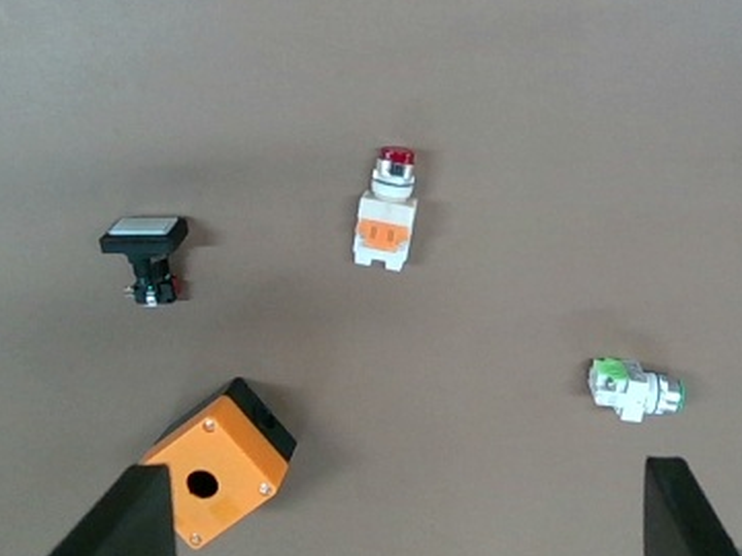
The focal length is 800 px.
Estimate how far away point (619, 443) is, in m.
0.594
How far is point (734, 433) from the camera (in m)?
0.590
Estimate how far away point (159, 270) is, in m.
0.555
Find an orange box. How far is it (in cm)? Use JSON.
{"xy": [225, 456], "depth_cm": 53.4}
